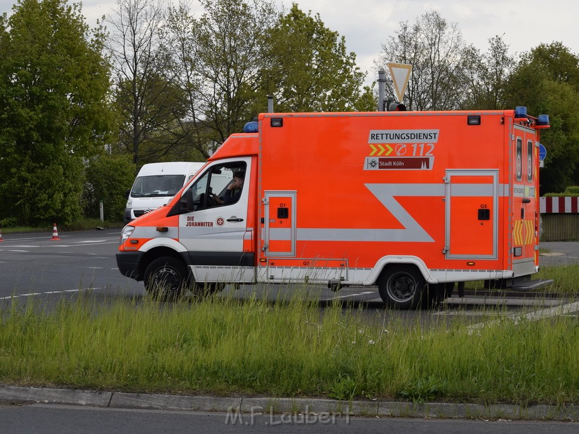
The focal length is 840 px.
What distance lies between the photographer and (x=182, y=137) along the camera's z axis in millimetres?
51680

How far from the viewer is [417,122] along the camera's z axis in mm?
11690

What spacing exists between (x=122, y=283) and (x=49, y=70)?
2702cm

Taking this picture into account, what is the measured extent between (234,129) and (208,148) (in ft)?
16.3

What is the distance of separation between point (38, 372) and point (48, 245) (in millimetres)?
21465

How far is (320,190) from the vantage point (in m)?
12.1

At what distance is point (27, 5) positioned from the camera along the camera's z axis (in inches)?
1777

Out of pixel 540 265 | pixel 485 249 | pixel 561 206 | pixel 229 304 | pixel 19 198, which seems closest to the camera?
pixel 229 304

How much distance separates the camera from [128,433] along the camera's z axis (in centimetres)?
562

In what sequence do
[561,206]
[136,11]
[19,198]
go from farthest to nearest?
1. [136,11]
2. [19,198]
3. [561,206]

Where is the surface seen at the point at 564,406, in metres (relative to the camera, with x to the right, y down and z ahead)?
(1.93, 1.33, 5.93)

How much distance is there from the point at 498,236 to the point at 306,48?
1626 inches

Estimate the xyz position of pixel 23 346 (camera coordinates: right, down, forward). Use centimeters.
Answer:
(-234, 114, 742)

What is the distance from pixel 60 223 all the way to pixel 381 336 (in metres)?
36.6

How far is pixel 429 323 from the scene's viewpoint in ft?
25.2

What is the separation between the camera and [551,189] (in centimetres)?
6890

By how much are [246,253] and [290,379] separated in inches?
241

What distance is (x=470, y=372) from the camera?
642cm

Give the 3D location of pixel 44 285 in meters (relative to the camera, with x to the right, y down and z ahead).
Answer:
(-4.44, 1.24, 15.25)

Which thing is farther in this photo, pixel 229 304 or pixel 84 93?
pixel 84 93

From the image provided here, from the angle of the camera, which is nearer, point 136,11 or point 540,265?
point 540,265

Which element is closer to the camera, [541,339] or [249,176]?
[541,339]

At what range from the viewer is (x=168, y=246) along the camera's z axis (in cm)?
1292
